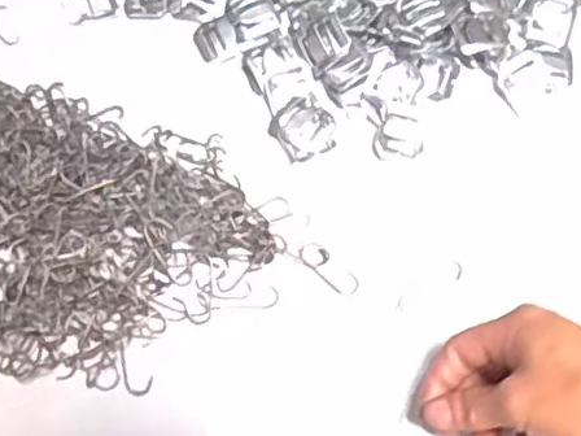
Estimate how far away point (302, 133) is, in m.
0.479
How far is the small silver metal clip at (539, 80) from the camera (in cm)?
49.8
